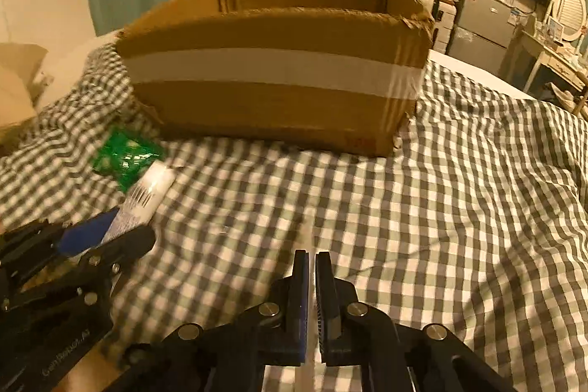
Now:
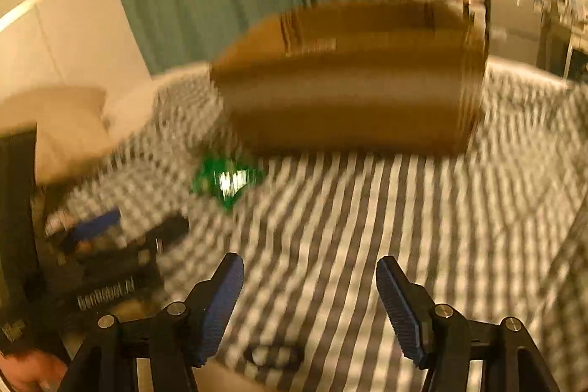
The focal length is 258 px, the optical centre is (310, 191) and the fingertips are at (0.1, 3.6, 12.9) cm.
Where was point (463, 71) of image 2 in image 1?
[398, 53]
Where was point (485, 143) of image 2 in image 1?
[416, 148]
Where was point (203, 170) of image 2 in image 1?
[107, 148]
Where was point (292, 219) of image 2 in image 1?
[180, 210]
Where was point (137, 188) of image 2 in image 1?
[46, 162]
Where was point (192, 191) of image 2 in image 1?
[94, 170]
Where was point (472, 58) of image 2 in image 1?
[412, 40]
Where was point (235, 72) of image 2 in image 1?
[141, 36]
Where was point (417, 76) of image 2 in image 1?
[341, 54]
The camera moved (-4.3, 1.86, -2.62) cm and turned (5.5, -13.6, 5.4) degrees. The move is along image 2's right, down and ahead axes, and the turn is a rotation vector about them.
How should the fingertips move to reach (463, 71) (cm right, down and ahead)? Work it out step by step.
Match in image 1: (398, 53)
Lens distortion: too large to triangulate
Depth by eye ≈ 17.7 cm
Right of the camera ≈ 13.3 cm
Down from the camera ≈ -10.5 cm
From the fingertips = (right, down, depth) − fingertips = (13.3, -10.5, 17.7) − (0.1, 3.6, 12.9) = (13.2, -14.1, 4.8) cm
Would the fingertips close on that exact spot? no
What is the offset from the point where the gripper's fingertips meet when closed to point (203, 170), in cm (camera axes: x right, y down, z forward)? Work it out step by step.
Match in image 1: (107, 148)
Lens distortion: too large to triangulate
Depth by eye ≈ 30.5 cm
Right of the camera ≈ -13.4 cm
Down from the camera ≈ -2.6 cm
From the fingertips = (right, down, depth) − fingertips = (-13.4, -2.6, 30.5) − (0.1, 3.6, 12.9) = (-13.5, -6.2, 17.6) cm
Would the fingertips close on that exact spot? no
